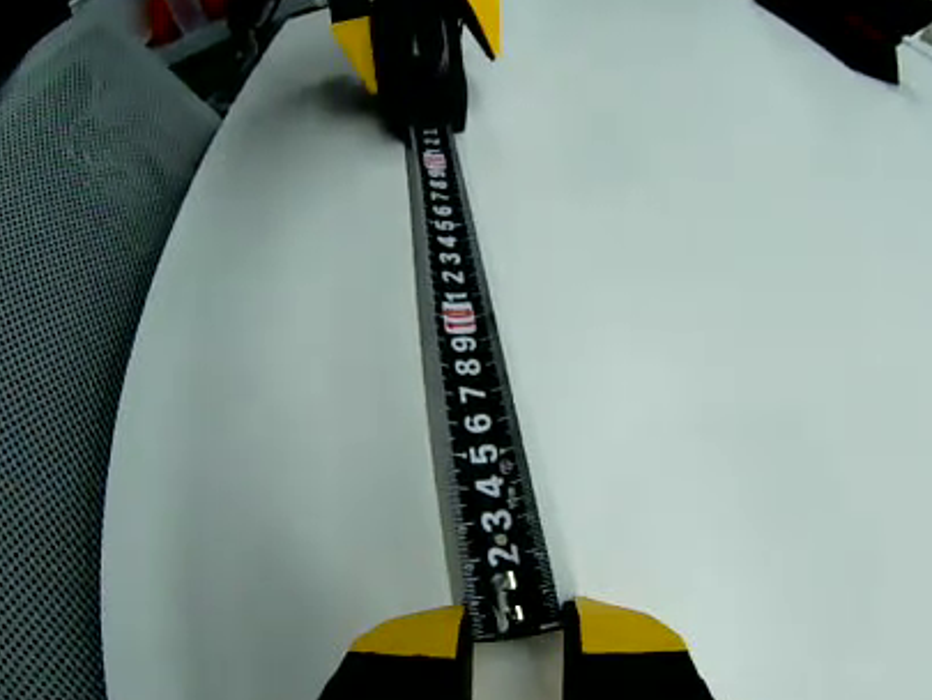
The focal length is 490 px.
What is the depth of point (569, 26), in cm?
33.2
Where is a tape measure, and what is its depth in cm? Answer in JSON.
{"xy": [495, 535], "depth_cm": 12.9}
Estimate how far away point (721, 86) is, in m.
0.270
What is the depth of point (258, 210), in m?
0.223
